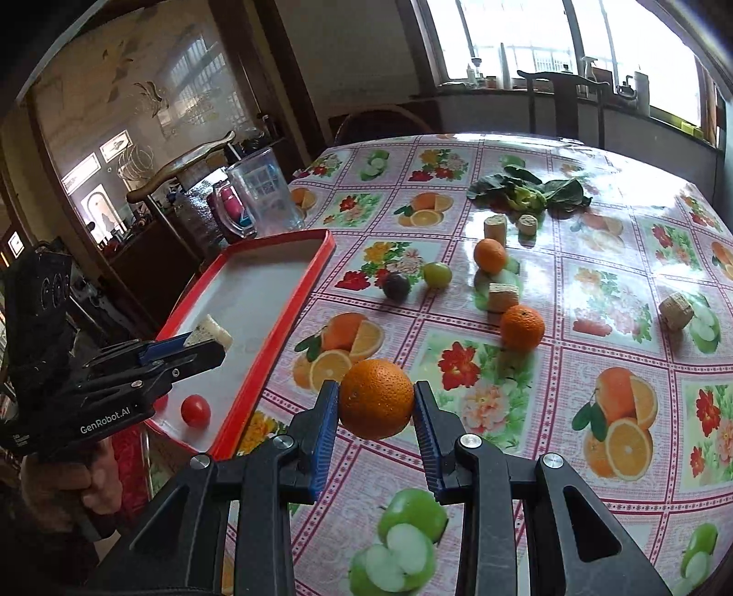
The arm nudges the dark fruit located at column 396, row 287 directly toward the small red tomato located at column 196, row 411. In which image direction does the dark fruit located at column 396, row 287 move, left or right? -> left
If the chunk is the target, which direction of camera turn would worsen the aim, right or left? -> right
To help a person at the camera spot the chunk, should I tell them it's left or right of the dark fruit located at column 396, row 287? -> left
If the orange located at column 377, row 398 is nudged a bit to the right in the camera view, does the horizontal gap between it and the small red tomato located at column 196, row 411 shrink? -> no
Which of the dark fruit located at column 396, row 287 or the small red tomato located at column 196, row 411 leaves more empty space between itself and the top of the image? -> the small red tomato
